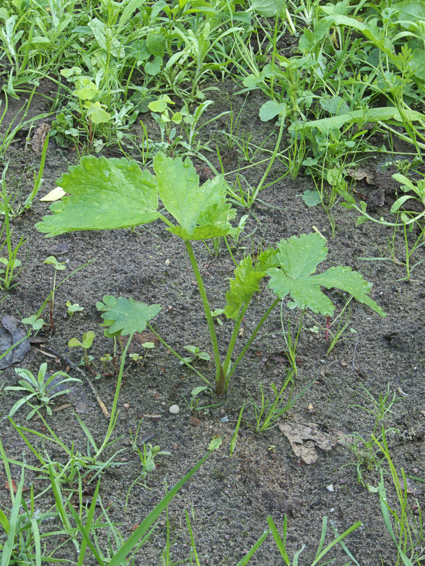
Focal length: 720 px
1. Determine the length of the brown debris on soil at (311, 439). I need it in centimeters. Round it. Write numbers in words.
Five centimetres.
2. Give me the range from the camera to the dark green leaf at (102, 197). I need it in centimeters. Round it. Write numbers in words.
Fifty centimetres.
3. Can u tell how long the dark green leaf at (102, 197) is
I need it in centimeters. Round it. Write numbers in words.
Nine centimetres.
